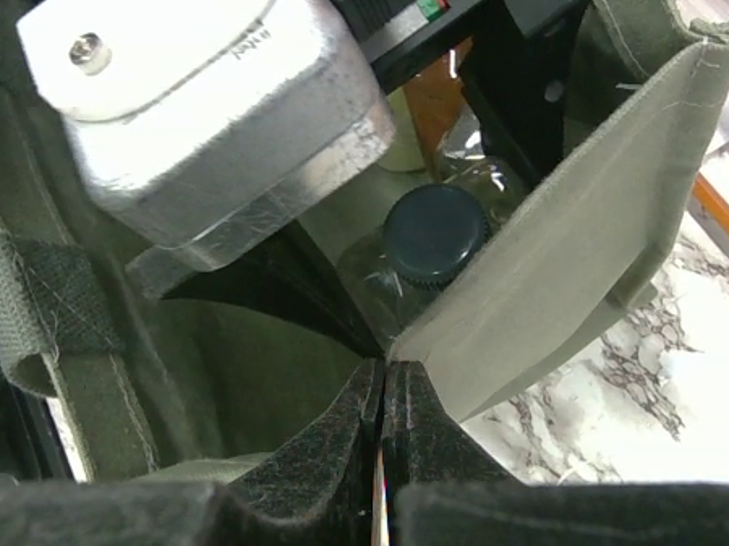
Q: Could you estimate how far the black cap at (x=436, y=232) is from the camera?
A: Roughly 19.5 cm
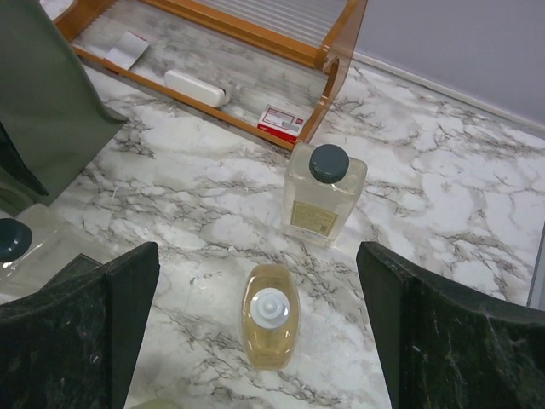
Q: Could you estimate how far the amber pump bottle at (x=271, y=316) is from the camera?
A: Roughly 24.6 cm
